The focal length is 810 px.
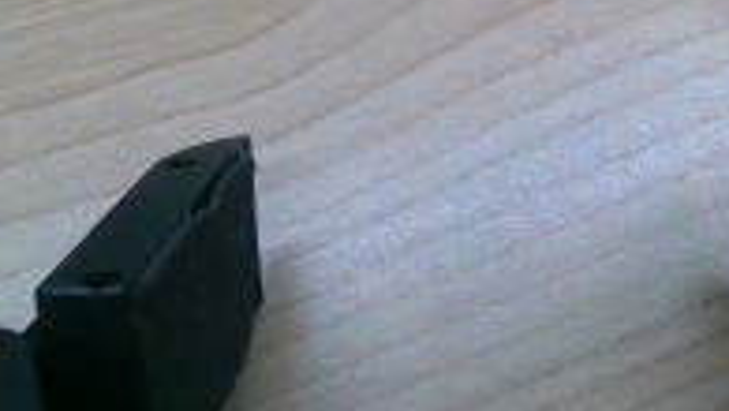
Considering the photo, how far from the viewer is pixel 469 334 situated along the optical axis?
0.355 ft

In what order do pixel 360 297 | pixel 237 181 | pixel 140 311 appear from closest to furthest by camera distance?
pixel 140 311
pixel 237 181
pixel 360 297

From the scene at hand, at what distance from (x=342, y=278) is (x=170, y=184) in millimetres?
35

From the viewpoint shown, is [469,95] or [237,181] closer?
[237,181]

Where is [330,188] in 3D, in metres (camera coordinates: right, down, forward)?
(-0.005, -0.003, 0.118)

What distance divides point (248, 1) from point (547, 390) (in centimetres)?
7.7

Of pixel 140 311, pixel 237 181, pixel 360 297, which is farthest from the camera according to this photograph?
pixel 360 297

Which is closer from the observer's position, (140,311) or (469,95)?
(140,311)

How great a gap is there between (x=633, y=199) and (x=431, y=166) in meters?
0.030

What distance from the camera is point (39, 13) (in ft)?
0.445

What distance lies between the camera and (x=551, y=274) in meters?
0.110

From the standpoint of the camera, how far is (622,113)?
4.73 inches

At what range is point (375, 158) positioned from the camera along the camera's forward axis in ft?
0.394

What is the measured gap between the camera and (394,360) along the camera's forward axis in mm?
108

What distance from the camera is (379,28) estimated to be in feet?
0.426

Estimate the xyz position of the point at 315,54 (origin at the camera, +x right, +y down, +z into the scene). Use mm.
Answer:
(-7, -24, 129)

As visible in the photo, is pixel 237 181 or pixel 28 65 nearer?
pixel 237 181

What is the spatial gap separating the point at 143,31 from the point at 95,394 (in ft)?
0.257

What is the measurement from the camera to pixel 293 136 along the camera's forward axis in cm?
12.2

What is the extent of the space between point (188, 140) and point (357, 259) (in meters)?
0.032

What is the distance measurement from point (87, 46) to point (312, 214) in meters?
0.048

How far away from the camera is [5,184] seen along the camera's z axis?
0.401 ft

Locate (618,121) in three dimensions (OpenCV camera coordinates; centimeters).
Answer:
(3.9, -1.3, 12.0)
